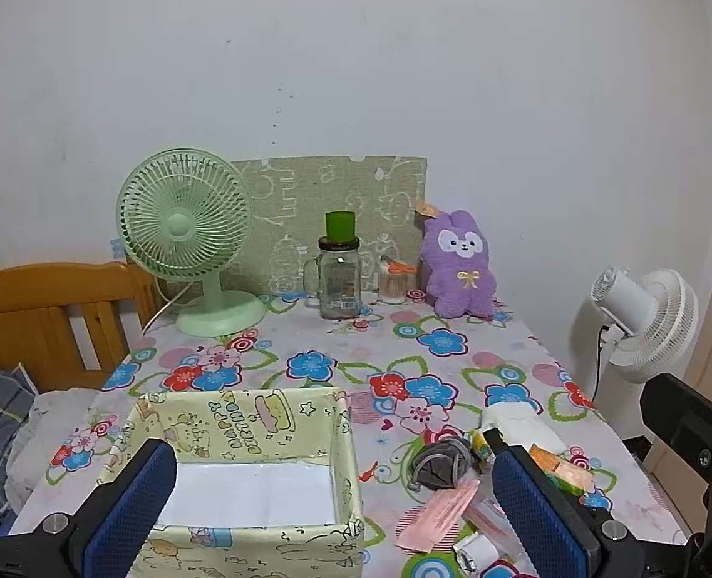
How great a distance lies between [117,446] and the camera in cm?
24.5

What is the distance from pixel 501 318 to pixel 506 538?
1.596 feet

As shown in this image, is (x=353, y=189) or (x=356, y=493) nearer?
(x=356, y=493)

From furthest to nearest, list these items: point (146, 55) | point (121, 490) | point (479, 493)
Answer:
point (146, 55), point (479, 493), point (121, 490)

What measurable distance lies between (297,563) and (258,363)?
0.365 meters

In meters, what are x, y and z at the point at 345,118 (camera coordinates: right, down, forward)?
(-0.015, -0.332, 0.695)

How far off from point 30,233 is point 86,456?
67.0 cm

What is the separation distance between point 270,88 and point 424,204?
15.03 inches

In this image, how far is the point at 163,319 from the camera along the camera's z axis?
68.5cm

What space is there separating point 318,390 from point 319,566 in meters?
0.155

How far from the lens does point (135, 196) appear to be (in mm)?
491

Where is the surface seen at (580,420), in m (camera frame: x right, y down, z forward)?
(0.292, 0.159, 0.415)

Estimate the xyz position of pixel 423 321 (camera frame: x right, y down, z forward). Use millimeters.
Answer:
(119, 57, 673)

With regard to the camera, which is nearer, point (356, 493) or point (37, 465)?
point (356, 493)

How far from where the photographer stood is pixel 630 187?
30.66 inches

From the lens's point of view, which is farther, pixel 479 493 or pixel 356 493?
pixel 479 493

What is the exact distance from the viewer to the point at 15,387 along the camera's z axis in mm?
668

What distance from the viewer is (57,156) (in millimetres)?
630

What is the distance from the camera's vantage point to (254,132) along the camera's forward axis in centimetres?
68.6

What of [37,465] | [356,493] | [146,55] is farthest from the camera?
[146,55]

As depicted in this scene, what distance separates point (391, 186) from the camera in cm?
75.1

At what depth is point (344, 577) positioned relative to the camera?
217 millimetres

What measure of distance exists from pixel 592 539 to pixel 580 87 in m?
0.943
